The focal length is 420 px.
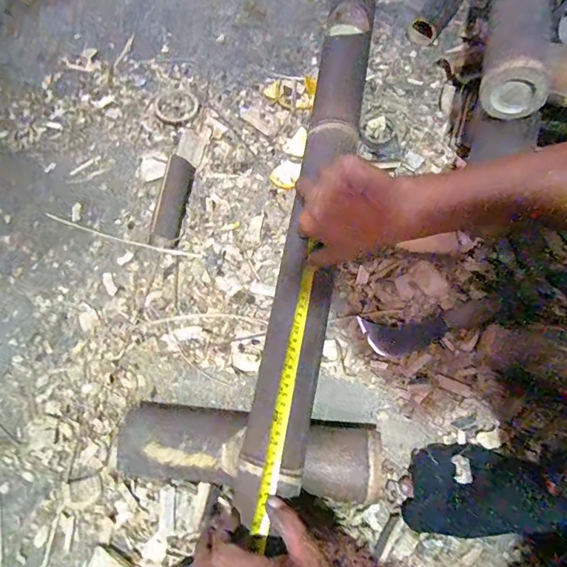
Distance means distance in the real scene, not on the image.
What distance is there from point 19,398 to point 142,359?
164 mm

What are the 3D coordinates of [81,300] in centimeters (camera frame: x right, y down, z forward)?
(-29.2, 2.4, 59.9)

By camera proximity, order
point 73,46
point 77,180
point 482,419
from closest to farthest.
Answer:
point 482,419, point 77,180, point 73,46

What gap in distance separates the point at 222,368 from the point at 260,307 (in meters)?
0.10

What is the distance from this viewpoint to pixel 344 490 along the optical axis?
481mm

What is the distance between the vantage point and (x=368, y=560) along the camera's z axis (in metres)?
0.48

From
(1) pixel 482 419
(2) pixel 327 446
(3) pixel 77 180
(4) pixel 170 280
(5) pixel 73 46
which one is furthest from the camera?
(5) pixel 73 46

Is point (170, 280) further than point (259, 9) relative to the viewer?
No

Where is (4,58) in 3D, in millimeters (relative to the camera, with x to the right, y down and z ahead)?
(-500, -403, 746)

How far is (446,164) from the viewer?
659mm

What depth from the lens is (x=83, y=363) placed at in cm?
56.3

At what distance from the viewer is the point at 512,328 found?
57.4cm

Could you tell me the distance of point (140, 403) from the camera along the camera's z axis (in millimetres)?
547

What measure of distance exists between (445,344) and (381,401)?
0.396ft

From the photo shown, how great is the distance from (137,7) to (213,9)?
0.497 feet

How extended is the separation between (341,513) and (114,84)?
2.513 ft

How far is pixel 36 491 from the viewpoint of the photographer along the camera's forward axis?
511 mm

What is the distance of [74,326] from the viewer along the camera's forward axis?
583mm

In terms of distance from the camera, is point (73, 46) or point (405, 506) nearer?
point (405, 506)

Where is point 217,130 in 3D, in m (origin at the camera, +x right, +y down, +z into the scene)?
(-0.111, -0.256, 0.697)

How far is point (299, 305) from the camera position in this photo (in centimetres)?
48.0

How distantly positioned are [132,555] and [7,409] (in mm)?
246

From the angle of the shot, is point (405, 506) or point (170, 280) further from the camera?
point (170, 280)
